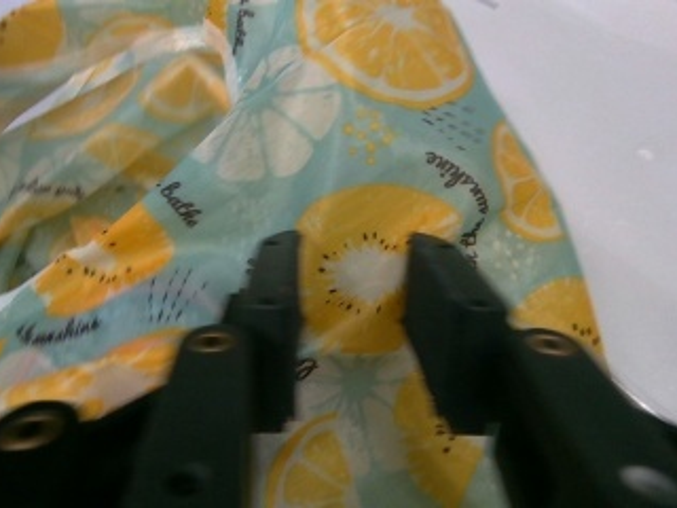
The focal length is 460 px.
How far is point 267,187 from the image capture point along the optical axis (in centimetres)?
10.2

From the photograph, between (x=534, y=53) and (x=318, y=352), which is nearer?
(x=318, y=352)

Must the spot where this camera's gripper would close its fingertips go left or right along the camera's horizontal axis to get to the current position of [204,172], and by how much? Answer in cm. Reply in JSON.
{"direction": "left", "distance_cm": 3.4}

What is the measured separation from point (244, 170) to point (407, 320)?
49mm

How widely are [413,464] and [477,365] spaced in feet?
0.099

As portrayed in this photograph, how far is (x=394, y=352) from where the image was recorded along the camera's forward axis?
3.87 inches

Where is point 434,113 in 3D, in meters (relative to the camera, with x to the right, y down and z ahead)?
(0.021, -0.032, 0.105)

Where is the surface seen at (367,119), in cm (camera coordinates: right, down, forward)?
(0.6, -2.9, 10.0)

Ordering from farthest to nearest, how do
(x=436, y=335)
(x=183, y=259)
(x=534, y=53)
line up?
(x=534, y=53), (x=183, y=259), (x=436, y=335)

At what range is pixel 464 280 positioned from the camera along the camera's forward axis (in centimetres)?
8.1

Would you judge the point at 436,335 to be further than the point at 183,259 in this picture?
No

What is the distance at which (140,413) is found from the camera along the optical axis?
63mm

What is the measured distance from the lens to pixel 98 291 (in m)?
0.100

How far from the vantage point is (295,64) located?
0.109 m

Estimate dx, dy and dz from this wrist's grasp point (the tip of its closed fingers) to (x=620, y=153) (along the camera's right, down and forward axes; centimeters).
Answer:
(11.2, -4.7, 7.9)

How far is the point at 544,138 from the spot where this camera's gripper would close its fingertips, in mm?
133

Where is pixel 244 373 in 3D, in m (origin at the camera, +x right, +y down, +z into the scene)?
(-0.012, 0.016, 0.059)

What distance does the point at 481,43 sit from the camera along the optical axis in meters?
0.227

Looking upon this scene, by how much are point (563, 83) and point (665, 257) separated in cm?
8.8

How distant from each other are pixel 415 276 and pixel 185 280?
4.9 cm

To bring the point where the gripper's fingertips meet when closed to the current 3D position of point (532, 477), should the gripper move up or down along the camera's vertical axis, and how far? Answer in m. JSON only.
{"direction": "down", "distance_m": 0.021}

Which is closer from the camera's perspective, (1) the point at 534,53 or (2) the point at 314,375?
(2) the point at 314,375

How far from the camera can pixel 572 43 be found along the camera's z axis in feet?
0.719

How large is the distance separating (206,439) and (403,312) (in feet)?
0.187

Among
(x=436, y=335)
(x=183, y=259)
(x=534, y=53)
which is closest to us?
(x=436, y=335)

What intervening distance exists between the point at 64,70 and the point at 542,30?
0.217 metres

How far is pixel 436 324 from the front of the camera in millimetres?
81
